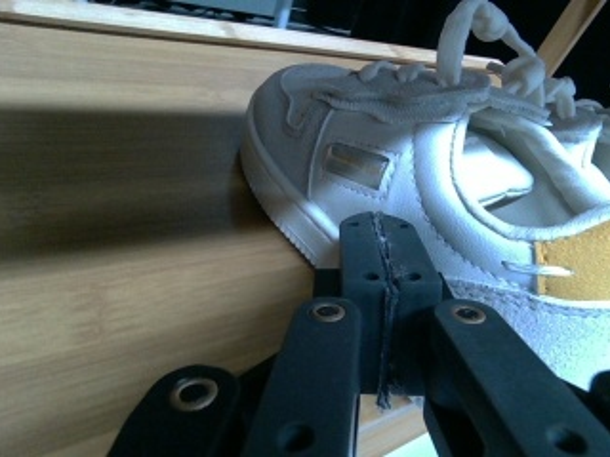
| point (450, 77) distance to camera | 14 centimetres |
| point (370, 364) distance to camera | 8 centimetres |
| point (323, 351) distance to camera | 6 centimetres |
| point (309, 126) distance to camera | 14 centimetres |
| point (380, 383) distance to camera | 8 centimetres |
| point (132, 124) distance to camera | 17 centimetres |
